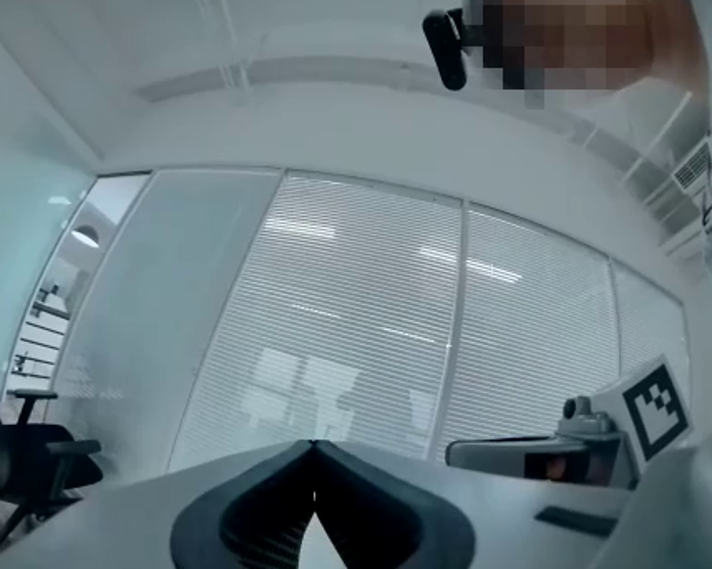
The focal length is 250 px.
* **the surface at [460, 297] camera depth:** 1.2 meters
* **the surface at [281, 171] depth from viewpoint:** 1.5 meters
* **the surface at [219, 218] range from camera:** 1.4 meters
* **the surface at [277, 402] distance to camera:** 1.0 meters
* **greater camera distance (the surface at [193, 244], the surface at [156, 322]):** the surface at [193, 244]
* **range to the surface at [199, 186]:** 1.5 meters
* **measured distance the surface at [281, 171] to the surface at [277, 402]:** 1.4 meters
